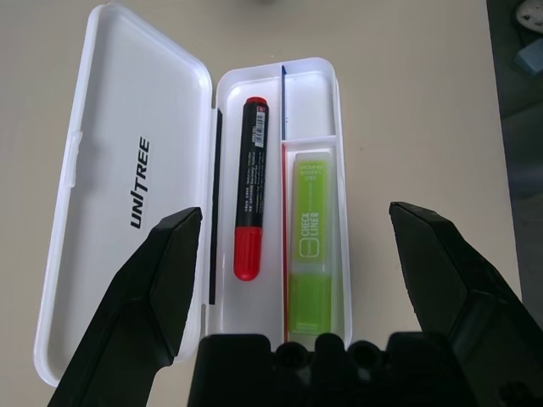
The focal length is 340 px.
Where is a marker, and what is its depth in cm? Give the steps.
Pixel: (250, 186)
Opposite edges: (245, 281), (255, 97)
Apparent size = √((255 - 245)² + (281 - 97)²) = 184 px
True size ≈ 12.6 cm
Depth = focal length × true size / apparent size = 340 × 12.6 / 184 = 23.3 cm
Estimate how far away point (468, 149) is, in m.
0.209
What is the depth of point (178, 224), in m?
0.104
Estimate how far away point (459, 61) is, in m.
0.226
